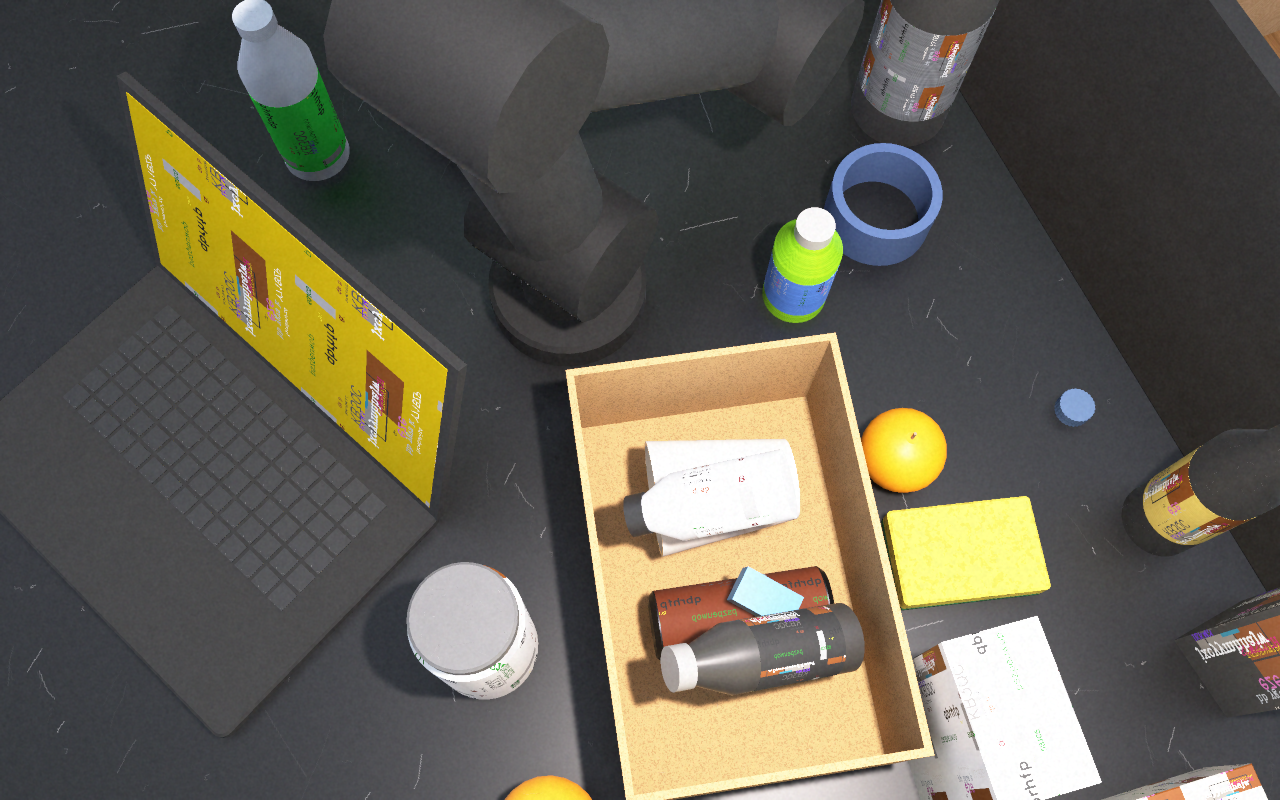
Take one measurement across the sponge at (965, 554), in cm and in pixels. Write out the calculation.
Actual size ≈ 7.7 cm
Opposite edges: (960, 503), (971, 602)
Size in pixels = √((971 - 960)² + (602 - 503)²) = 100 px
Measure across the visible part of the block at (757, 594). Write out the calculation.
Actual size ≈ 4.2 cm
Opposite edges: (735, 582), (787, 610)
Size in pixels = √((787 - 735)² + (610 - 582)²) = 59 px
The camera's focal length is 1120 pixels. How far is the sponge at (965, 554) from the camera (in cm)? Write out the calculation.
Distance = focal length × actual size / size in pixels = 1120 × 7.7 / 100 = 86.2 cm
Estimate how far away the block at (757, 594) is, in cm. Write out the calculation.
Distance = focal length × actual size / size in pixels = 1120 × 4.2 / 59 = 79.7 cm
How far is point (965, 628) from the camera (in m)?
0.870
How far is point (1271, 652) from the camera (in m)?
0.758
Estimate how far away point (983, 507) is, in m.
0.878
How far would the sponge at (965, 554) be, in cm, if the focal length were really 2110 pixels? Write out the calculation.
Distance = focal length × actual size / size in pixels = 2110 × 7.7 / 100 = 162.5 cm
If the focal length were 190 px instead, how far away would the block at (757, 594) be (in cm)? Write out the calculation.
Distance = focal length × actual size / size in pixels = 190 × 4.2 / 59 = 13.5 cm
